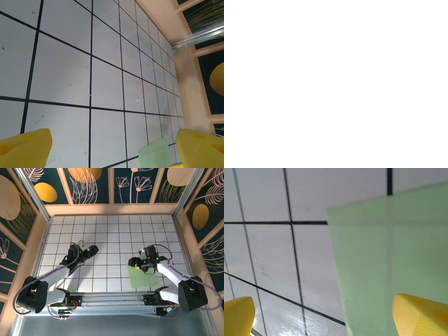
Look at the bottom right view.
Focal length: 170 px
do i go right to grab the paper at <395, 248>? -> yes
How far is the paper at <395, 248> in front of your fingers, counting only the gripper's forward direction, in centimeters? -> about 3.5 cm
